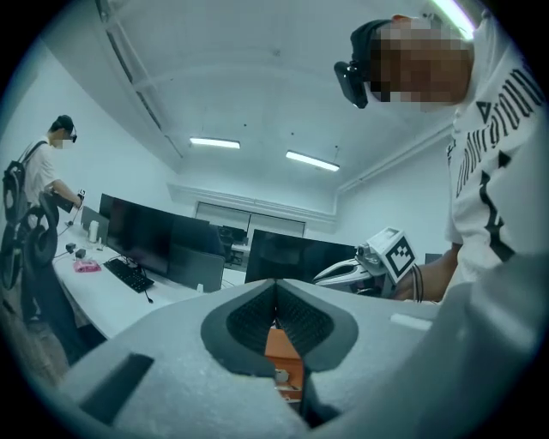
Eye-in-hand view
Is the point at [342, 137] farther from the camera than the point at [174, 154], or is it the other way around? The point at [174, 154] is further away.
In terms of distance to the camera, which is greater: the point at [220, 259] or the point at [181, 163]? The point at [181, 163], I'd say.
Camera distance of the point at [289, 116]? It's roughly 2.11 metres from the lens.
